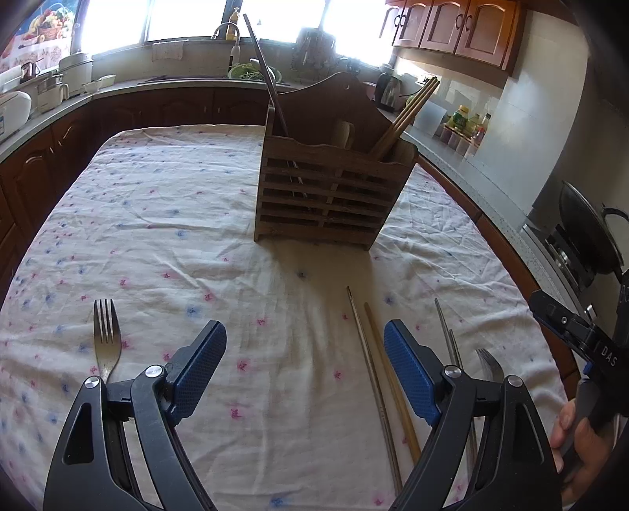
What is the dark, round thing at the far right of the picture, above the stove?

It looks like a dark wok or pan with a handle.

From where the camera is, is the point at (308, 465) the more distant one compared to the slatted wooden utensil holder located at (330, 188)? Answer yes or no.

no

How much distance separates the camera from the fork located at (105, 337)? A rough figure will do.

14 centimeters

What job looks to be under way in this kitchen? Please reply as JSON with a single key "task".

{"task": "sorting utensils into a wooden holder"}

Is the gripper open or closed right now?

The gripper is open, with its two jaws well apart.

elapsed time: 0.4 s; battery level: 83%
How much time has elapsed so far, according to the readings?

0.4 s

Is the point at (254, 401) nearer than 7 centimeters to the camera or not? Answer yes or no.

no

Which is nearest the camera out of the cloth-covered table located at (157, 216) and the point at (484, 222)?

the cloth-covered table located at (157, 216)

